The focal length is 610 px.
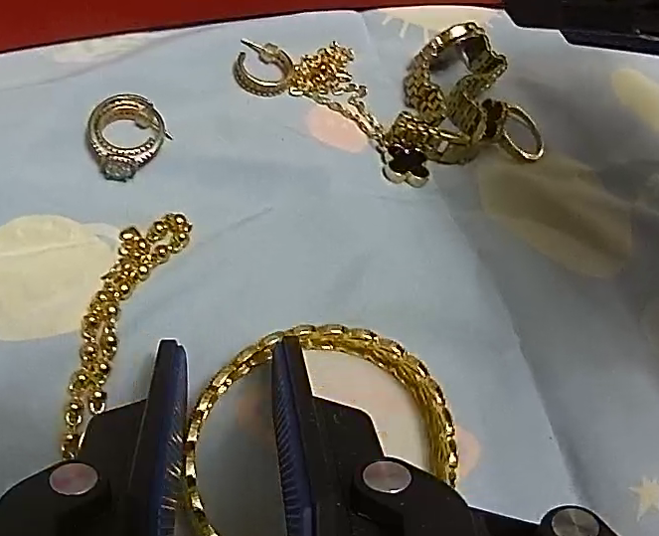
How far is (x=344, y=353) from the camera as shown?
0.451ft

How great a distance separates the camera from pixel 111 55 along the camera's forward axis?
0.166 metres

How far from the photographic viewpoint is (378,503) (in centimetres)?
7.8

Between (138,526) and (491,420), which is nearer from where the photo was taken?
(138,526)

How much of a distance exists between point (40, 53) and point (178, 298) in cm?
9.1

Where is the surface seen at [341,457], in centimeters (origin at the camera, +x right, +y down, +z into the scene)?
(0.2, 2.8, 8.9)

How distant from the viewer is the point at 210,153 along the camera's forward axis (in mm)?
157

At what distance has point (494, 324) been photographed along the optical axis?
0.493ft

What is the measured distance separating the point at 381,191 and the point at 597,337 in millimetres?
72

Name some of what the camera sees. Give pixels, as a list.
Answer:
- gold hoop earring (260, 67)
- gold bead chain (120, 295)
- gold bangle (427, 401)

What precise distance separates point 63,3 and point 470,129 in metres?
0.126

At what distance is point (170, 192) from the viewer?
0.487 ft

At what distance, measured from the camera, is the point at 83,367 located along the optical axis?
0.121 m

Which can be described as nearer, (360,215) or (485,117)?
(360,215)

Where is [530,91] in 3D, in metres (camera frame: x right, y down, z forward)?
(0.071, -0.059, 0.201)

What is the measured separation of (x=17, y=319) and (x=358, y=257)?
0.081 meters

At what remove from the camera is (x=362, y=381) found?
0.135m

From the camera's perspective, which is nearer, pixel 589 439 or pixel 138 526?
pixel 138 526
